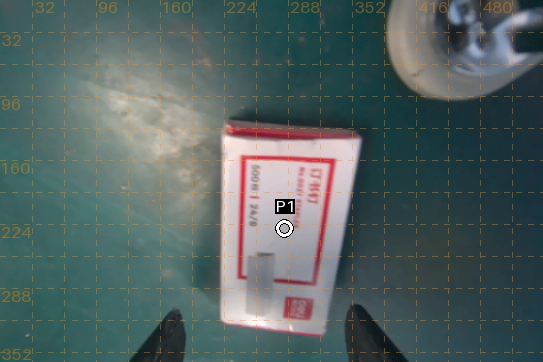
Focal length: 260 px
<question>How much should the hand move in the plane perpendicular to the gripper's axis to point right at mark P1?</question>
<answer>Roughly 0.9 cm to the right and 3.6 cm up.</answer>
